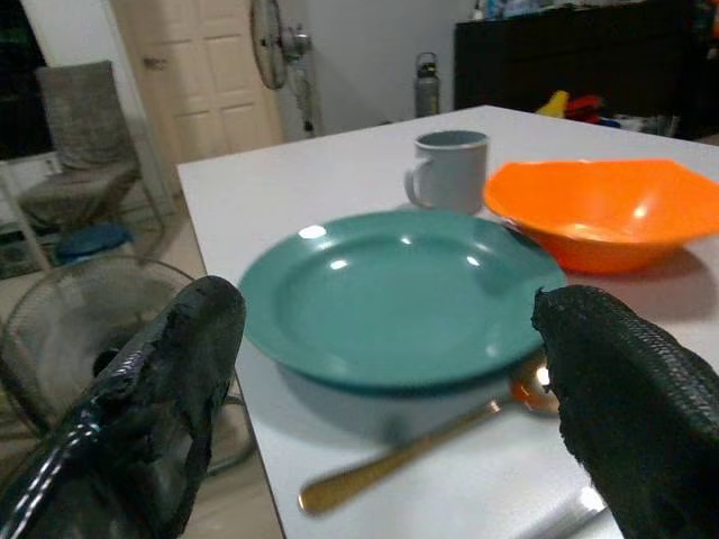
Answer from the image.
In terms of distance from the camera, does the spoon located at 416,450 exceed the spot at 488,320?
No.
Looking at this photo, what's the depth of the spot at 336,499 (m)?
Approx. 0.214 m.
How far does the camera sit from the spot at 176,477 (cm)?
Approx. 6.7 cm.
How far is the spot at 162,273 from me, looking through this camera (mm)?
Approx. 916 mm.
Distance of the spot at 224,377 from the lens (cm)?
Approx. 8.8 cm.
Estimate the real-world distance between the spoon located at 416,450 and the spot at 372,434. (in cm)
Approx. 2.5 cm.
